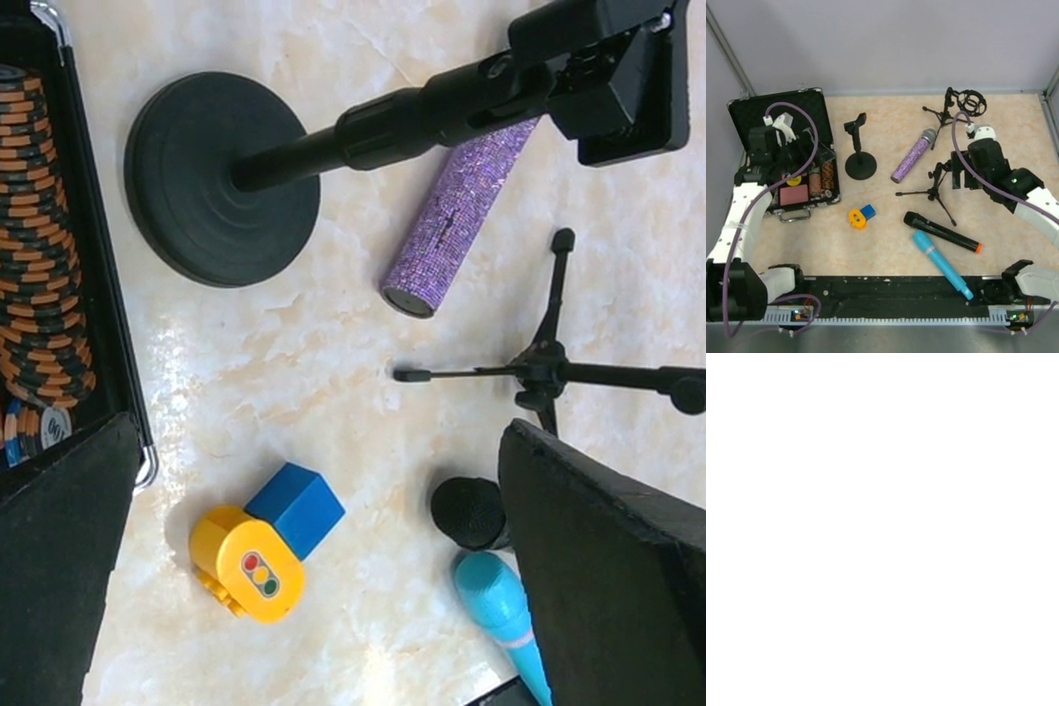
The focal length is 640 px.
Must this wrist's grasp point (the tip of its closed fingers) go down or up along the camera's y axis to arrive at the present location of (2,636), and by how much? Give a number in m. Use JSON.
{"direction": "down", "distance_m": 0.020}

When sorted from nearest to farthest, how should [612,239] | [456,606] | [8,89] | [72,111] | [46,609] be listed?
1. [46,609]
2. [8,89]
3. [72,111]
4. [456,606]
5. [612,239]

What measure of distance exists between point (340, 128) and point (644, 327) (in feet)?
1.597

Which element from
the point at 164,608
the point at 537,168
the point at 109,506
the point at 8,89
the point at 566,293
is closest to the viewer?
the point at 109,506

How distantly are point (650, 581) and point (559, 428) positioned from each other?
486mm

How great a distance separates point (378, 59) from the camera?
1.311 feet

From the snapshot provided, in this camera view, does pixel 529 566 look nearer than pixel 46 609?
No

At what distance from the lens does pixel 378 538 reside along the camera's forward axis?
1.389 ft

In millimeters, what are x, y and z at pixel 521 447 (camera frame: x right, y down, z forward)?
(35, 20, 135)

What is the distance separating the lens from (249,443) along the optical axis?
35.5 centimetres

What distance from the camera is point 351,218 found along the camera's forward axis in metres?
0.392

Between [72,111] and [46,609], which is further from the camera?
[72,111]

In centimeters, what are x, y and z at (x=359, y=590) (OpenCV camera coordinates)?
(0.4, 15.5, 41.4)

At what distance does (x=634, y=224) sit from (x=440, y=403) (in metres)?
0.299

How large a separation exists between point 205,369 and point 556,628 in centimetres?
25.2

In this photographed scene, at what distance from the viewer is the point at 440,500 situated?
0.432 m

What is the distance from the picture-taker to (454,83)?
202 millimetres

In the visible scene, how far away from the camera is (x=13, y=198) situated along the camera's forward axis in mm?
234

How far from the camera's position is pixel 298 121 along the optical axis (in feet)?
1.143

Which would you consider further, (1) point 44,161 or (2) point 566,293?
(2) point 566,293

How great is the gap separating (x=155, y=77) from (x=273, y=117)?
63 millimetres

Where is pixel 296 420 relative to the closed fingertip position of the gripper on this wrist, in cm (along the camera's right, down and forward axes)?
(-2.4, 2.1, 22.6)

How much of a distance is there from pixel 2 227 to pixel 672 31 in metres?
0.228

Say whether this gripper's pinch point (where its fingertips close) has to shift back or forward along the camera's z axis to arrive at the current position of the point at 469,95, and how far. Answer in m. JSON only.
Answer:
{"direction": "forward", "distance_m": 0.049}

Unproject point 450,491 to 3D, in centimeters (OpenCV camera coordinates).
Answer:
(6.5, 9.3, 43.1)

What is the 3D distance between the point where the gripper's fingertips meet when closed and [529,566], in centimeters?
5.5

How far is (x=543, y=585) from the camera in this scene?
0.398ft
